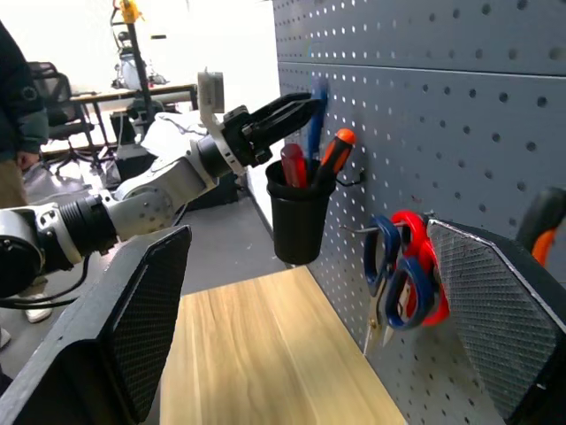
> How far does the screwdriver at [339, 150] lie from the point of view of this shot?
Roughly 370 millimetres.
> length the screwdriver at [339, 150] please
Roughly 64 millimetres.
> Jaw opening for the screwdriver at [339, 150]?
Roughly 24 millimetres.
